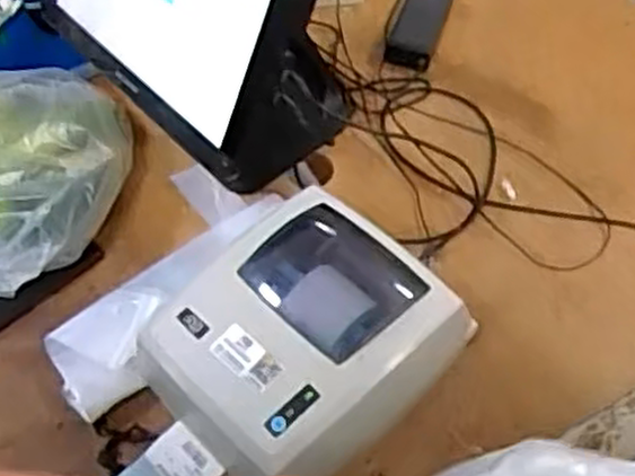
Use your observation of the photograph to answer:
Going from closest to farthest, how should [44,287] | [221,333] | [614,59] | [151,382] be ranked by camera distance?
[221,333], [151,382], [44,287], [614,59]

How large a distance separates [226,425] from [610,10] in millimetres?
731

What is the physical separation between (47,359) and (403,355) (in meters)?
0.36

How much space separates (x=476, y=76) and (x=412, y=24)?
103 mm

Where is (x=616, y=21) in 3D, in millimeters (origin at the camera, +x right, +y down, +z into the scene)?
(370, -268, 1062)

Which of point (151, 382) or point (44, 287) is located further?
point (44, 287)

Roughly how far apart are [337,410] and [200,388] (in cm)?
10.9

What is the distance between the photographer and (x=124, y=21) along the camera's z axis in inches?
36.22

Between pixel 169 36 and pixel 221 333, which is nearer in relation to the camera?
pixel 221 333

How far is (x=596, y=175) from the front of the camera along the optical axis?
983 mm

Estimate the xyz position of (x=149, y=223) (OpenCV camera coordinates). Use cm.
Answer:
(-18.0, -1.6, 93.9)

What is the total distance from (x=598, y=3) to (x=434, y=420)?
579 mm

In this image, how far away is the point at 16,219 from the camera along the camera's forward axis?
2.854 ft

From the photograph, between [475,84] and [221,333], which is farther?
[475,84]

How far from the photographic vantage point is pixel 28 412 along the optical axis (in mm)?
849

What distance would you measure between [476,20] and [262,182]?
1.183ft

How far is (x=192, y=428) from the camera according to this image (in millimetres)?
737

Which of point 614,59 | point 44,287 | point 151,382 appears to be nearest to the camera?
point 151,382

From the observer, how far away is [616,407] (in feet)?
2.24

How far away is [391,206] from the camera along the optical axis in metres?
0.94

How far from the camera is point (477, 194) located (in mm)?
945

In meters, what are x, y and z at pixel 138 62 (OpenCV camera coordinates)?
(-0.197, -0.194, 0.953)

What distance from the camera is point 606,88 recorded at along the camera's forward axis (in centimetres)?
101.8
